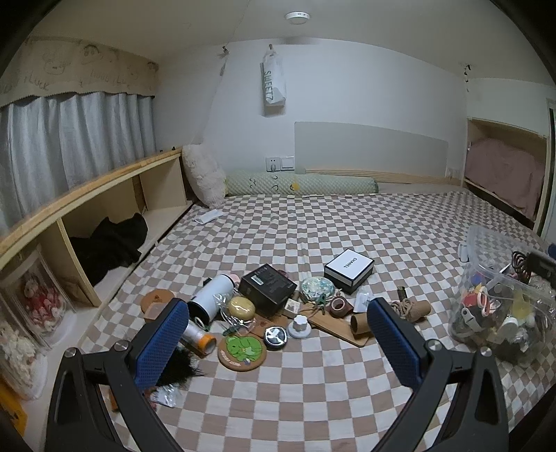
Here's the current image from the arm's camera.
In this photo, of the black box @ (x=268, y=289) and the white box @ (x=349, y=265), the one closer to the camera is the black box.
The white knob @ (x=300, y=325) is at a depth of 16.2 in.
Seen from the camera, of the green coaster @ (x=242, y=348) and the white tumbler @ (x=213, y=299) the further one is the white tumbler.
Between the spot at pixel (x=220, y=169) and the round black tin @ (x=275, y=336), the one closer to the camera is the round black tin @ (x=275, y=336).
